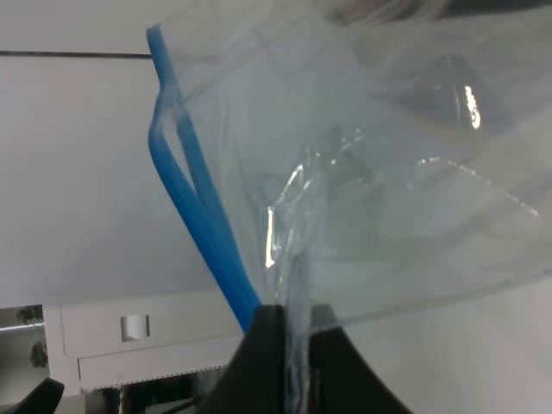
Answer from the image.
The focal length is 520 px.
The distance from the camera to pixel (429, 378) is 33.3 cm.
